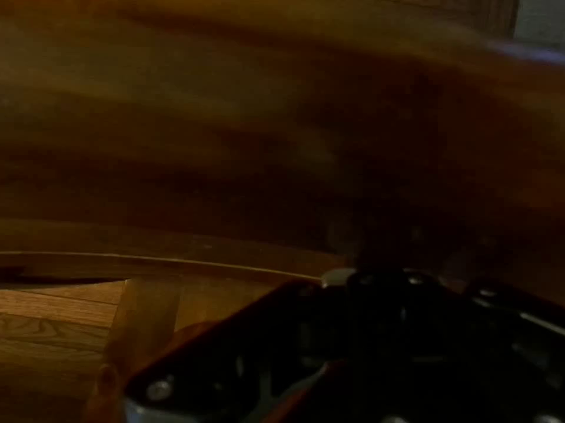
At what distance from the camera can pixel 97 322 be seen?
101.0cm

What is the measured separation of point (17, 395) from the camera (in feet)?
3.32

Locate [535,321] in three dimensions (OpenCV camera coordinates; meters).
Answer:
(0.063, 0.028, 0.107)

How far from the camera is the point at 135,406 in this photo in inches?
3.13

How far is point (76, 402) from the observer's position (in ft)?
3.31

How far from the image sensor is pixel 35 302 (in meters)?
1.01

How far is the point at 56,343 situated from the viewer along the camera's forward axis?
39.80 inches

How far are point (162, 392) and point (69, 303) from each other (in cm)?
105.4

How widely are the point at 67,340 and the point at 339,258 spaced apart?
3.418 feet

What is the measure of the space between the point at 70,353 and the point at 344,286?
1.06m

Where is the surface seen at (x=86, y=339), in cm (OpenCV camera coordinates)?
(-45.4, 29.9, 101.0)

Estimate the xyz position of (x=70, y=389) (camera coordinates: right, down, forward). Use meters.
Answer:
(-0.492, 0.415, 1.010)

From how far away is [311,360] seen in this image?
12.3 cm

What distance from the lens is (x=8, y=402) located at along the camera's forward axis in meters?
1.01

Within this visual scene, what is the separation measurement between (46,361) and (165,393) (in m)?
1.11

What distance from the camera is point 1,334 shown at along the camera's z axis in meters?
1.01

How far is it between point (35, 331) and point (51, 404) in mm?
174
